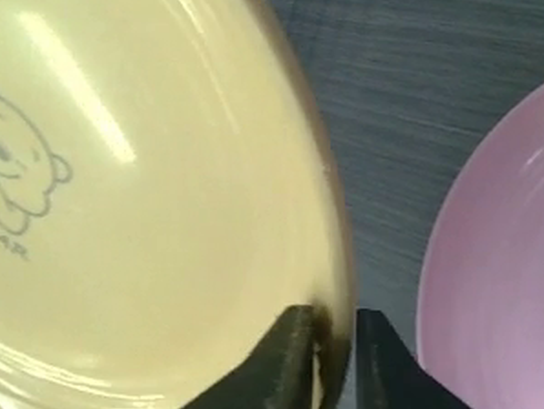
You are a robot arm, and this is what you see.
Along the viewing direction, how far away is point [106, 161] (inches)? 6.4 inches
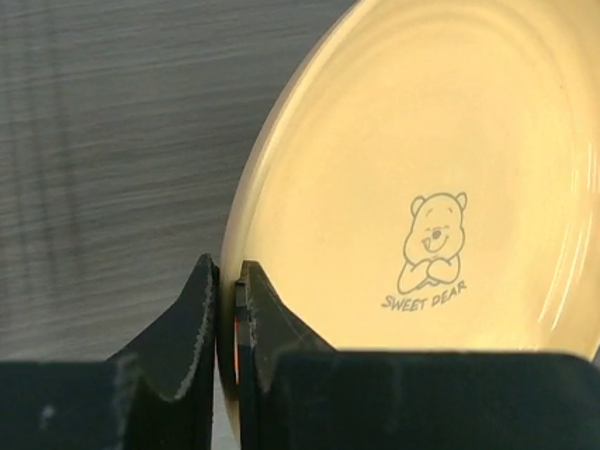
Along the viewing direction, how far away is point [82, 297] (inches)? 13.4 inches
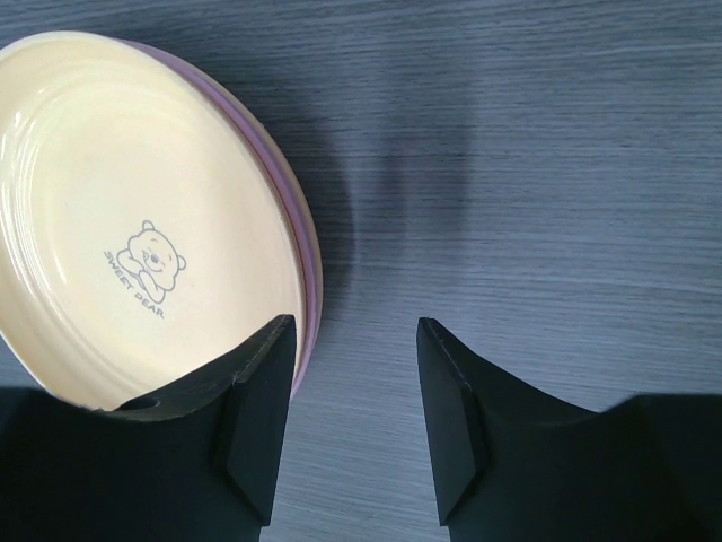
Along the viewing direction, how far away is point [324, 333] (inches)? 9.1 inches
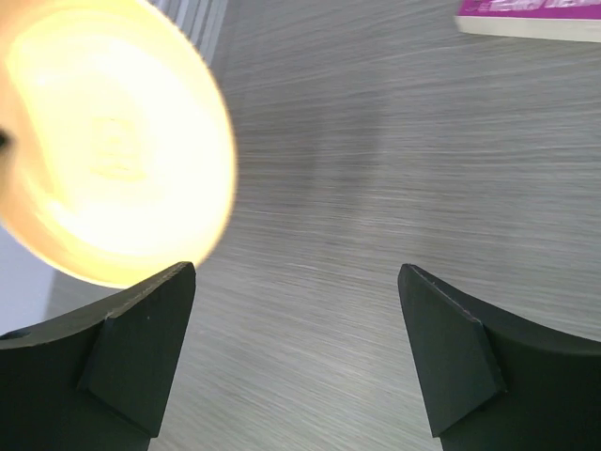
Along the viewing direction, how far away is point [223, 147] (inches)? 9.0 inches
